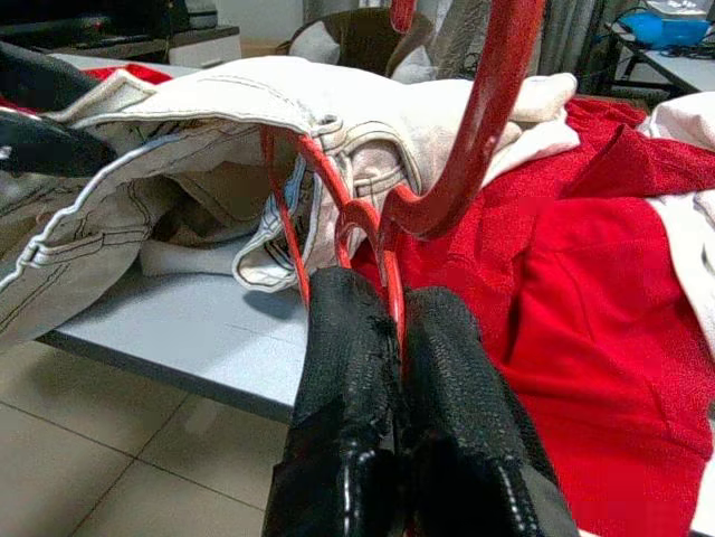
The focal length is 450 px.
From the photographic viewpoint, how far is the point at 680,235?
248 mm

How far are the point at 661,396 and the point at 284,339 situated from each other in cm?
18.9

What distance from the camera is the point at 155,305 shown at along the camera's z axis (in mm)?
290

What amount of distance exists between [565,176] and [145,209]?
0.940ft

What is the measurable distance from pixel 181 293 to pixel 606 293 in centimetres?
25.5

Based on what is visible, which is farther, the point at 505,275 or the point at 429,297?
the point at 505,275

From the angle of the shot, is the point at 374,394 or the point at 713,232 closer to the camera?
the point at 374,394

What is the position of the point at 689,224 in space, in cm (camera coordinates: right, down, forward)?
(18.8, -2.3, 25.5)

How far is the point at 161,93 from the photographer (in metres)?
0.20

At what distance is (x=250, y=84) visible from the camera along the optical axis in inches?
8.41

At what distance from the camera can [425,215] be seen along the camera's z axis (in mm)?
69

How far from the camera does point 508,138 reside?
34.2cm

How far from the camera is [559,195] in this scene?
0.991 feet

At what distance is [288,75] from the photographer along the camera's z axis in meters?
0.24

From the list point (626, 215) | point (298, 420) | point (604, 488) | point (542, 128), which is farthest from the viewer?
point (542, 128)

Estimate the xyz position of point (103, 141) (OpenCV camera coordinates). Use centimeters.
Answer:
(-11.9, -5.8, 21.2)

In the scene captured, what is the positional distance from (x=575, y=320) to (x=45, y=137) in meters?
0.26

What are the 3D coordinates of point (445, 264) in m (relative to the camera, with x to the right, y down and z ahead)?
(0.045, 0.000, 0.233)

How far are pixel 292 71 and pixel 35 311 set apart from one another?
199 mm

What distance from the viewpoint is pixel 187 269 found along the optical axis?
1.022 ft

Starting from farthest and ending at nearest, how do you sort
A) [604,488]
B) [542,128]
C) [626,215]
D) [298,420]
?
[542,128], [626,215], [604,488], [298,420]

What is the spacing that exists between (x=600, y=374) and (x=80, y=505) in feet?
3.23

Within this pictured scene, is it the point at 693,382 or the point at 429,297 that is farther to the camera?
the point at 693,382
